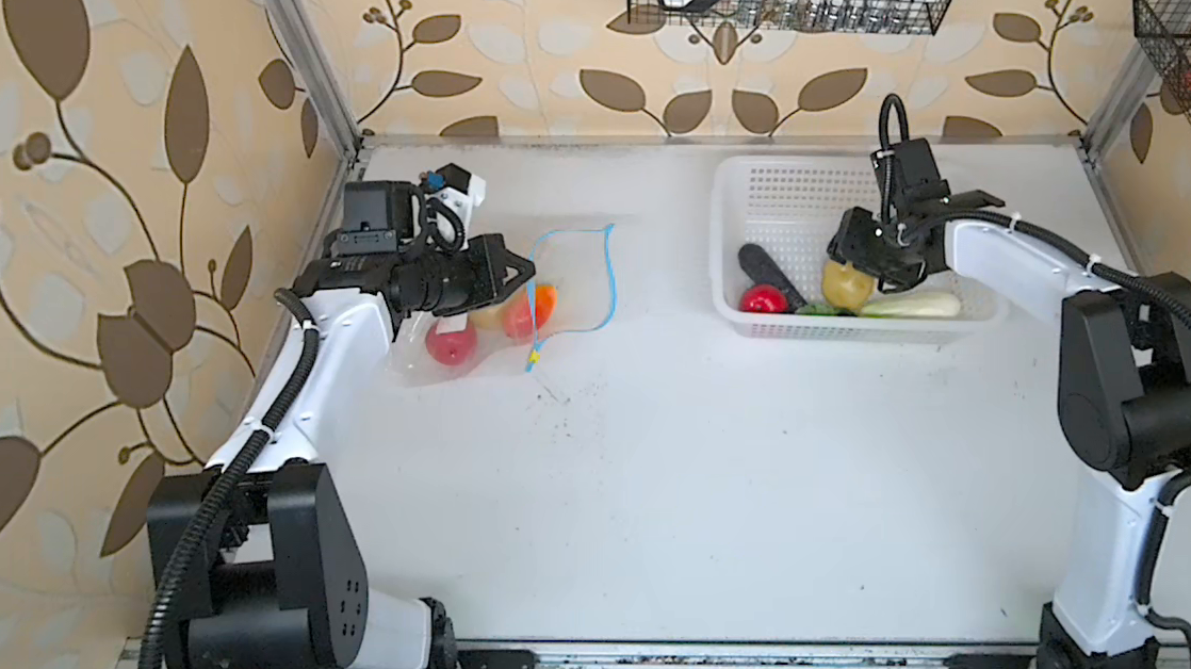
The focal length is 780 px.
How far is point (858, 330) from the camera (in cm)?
95.2
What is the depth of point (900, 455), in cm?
91.3
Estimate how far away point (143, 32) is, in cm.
80.9
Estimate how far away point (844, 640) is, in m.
0.79
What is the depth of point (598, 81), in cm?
117.7
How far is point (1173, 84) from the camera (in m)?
0.83
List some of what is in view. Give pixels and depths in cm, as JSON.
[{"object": "clear zip top bag", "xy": [572, 289], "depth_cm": 107.0}, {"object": "red toy apple", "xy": [453, 347], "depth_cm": 94.9}, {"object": "red toy tomato", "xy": [764, 299], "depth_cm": 97.0}, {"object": "red yellow toy mango", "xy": [532, 306], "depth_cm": 84.7}, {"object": "dark toy eggplant", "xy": [761, 268], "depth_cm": 102.6}]
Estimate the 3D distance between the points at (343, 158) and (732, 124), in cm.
62.6
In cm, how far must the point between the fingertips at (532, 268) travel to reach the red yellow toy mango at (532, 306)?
4.1
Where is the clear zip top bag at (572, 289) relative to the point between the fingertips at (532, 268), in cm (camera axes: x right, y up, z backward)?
1.7, -4.1, -21.4
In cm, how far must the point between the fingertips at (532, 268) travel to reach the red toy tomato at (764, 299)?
29.4
